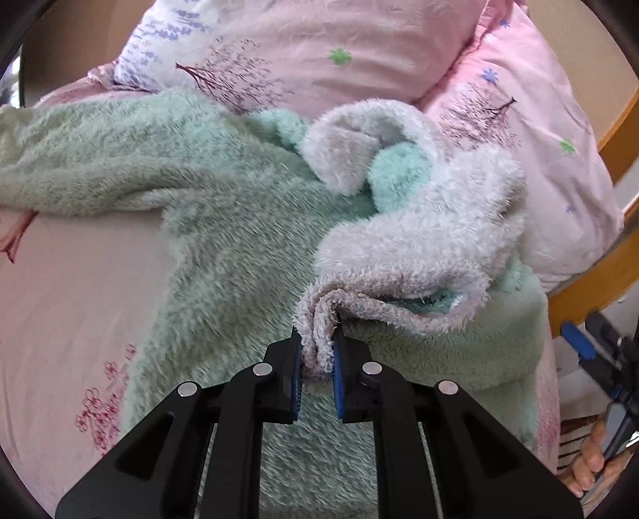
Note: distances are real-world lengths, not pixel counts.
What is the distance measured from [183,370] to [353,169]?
0.578 feet

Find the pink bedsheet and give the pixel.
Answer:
(67, 303)

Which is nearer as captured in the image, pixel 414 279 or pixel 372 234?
pixel 414 279

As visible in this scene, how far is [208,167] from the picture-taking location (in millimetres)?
146

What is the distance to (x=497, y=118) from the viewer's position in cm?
20.2

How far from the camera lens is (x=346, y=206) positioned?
0.649 ft

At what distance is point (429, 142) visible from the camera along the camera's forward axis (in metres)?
0.153

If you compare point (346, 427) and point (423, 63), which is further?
point (423, 63)

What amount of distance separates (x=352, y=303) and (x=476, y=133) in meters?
0.273

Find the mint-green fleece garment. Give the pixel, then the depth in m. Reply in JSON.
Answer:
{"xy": [247, 240], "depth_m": 0.142}

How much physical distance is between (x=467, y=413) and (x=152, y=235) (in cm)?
18.4

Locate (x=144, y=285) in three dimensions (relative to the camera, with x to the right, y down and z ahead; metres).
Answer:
(-0.101, 0.015, 0.118)

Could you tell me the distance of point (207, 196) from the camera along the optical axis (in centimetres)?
13.8

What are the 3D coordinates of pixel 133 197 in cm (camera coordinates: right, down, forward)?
(-11.9, -4.0, 12.2)

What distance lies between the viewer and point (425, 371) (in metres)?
0.127

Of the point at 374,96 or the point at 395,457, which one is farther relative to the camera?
the point at 374,96

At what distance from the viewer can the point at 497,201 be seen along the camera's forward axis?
0.126 metres

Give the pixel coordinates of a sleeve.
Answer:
[80, 175]

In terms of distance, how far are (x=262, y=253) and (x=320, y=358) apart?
7.3cm

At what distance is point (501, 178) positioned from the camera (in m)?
0.128
